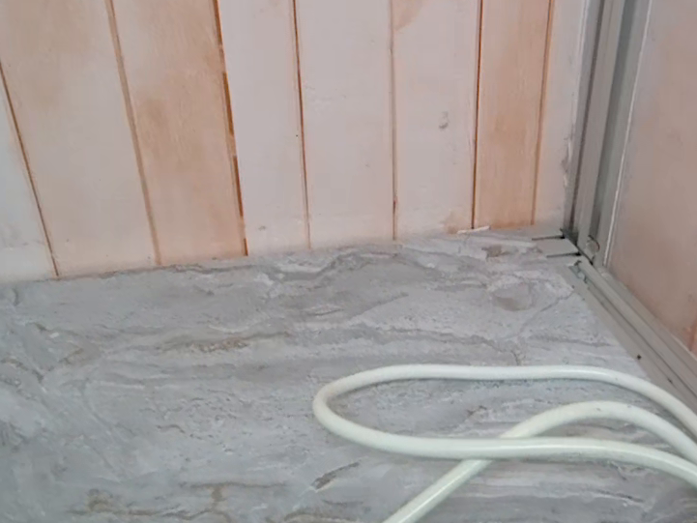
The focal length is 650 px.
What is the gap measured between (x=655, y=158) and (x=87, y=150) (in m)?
0.397

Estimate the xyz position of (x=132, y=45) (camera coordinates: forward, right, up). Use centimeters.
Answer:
(45.5, -13.5, 12.8)

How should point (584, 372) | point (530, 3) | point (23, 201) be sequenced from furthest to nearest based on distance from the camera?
1. point (23, 201)
2. point (530, 3)
3. point (584, 372)

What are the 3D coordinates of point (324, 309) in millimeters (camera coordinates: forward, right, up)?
(427, -13, -31)

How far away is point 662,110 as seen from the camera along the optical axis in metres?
0.433

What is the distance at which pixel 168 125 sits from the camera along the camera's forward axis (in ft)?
1.559

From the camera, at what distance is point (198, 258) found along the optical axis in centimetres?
51.4

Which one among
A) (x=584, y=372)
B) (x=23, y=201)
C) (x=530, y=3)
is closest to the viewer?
(x=584, y=372)

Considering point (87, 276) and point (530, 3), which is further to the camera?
point (87, 276)

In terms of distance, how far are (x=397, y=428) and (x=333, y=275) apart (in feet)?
0.533

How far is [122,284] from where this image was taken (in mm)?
473

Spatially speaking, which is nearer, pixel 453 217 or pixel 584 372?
pixel 584 372

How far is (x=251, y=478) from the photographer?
302mm

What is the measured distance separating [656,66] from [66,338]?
0.419m

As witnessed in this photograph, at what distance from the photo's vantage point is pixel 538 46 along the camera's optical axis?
1.539 feet

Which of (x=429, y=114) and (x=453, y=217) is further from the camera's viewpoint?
(x=453, y=217)

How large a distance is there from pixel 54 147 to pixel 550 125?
353 mm

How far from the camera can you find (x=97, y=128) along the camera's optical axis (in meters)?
0.473

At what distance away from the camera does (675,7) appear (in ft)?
1.352

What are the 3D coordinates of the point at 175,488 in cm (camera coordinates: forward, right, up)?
(30.1, -7.6, -9.7)

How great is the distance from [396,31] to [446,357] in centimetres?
21.8

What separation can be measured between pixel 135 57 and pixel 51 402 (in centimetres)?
21.7

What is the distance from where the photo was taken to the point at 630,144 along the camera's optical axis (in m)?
0.472
